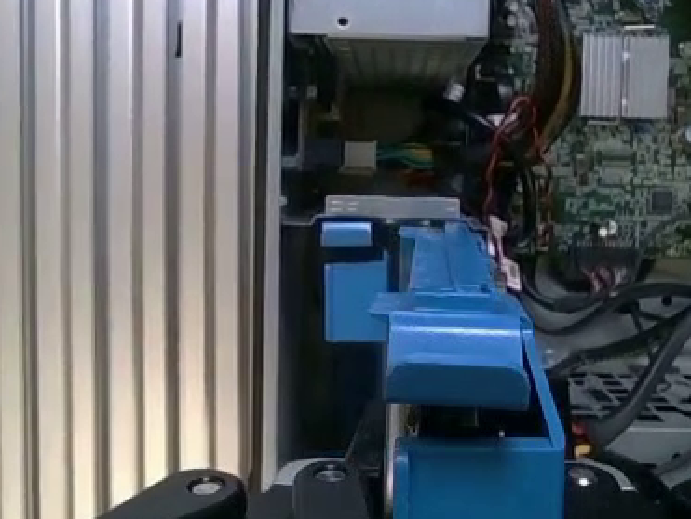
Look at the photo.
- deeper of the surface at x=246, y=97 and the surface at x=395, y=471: the surface at x=246, y=97
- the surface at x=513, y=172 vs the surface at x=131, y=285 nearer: the surface at x=513, y=172
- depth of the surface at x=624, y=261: 0.371 m
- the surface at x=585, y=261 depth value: 0.371 m
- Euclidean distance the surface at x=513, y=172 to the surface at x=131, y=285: 0.218 m
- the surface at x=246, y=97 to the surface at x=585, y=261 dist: 0.201 m
